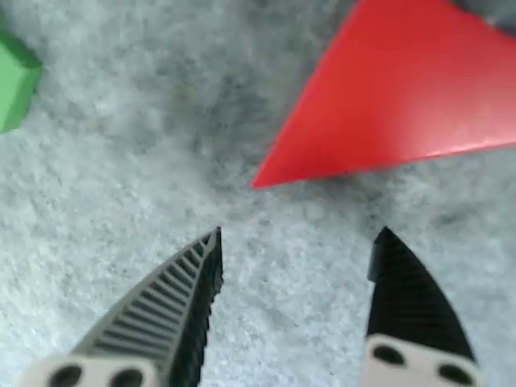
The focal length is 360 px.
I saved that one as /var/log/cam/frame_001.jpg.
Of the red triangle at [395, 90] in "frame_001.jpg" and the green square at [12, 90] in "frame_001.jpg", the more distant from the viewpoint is the green square.
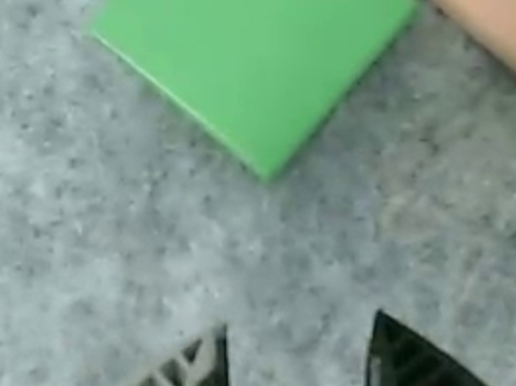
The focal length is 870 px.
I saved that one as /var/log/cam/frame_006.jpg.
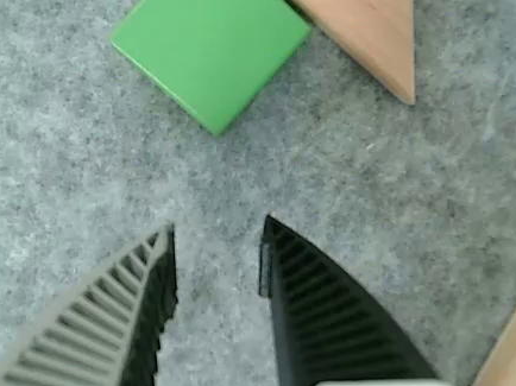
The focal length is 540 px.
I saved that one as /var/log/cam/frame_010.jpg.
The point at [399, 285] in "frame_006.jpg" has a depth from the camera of 144 millimetres.
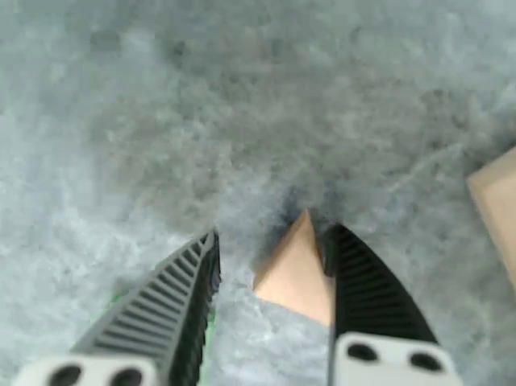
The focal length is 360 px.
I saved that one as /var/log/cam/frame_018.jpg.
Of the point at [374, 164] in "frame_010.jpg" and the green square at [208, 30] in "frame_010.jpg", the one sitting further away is the point at [374, 164] in "frame_010.jpg".
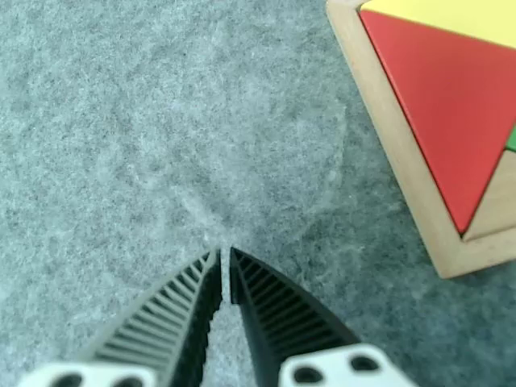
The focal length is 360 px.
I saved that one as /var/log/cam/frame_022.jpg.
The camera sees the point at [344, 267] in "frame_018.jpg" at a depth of 102 millimetres.
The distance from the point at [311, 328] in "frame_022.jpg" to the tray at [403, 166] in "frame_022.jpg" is 72 millimetres.
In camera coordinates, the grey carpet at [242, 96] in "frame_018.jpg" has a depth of 104 millimetres.
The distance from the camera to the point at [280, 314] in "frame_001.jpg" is 156 millimetres.
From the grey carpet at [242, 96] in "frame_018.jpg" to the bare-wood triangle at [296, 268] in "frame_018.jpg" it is 55 millimetres.
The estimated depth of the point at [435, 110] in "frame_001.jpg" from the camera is 96 millimetres.
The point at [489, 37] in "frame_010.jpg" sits 144 millimetres from the camera.
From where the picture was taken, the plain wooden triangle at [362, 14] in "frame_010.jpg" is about 130 millimetres away.
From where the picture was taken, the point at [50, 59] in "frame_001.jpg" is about 132 millimetres away.
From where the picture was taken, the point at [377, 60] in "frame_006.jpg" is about 140 millimetres away.
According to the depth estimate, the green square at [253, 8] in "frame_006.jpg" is 128 millimetres from the camera.
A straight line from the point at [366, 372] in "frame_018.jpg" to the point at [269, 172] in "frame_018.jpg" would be 63 millimetres long.
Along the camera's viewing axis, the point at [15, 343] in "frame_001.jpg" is 255 millimetres out.
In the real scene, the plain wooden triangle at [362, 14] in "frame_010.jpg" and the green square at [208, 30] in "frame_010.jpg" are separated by 37 millimetres, point to point.
